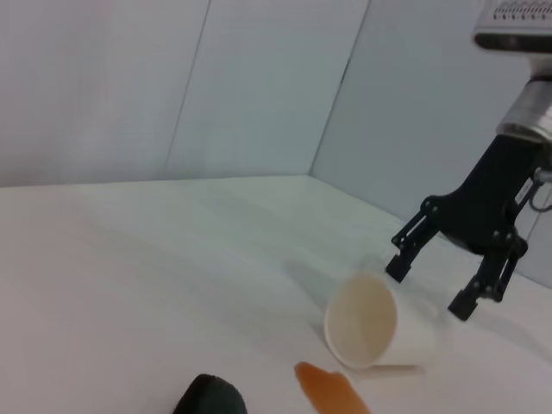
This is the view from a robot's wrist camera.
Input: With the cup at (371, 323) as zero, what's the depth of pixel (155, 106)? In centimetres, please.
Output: About 19.7 cm.
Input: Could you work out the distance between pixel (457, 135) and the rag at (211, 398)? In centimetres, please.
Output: About 72.9 cm.
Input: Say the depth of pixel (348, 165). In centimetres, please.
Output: About 97.3 cm.
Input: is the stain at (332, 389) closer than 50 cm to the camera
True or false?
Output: True.
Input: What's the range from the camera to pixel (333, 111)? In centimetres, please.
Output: About 97.5 cm.
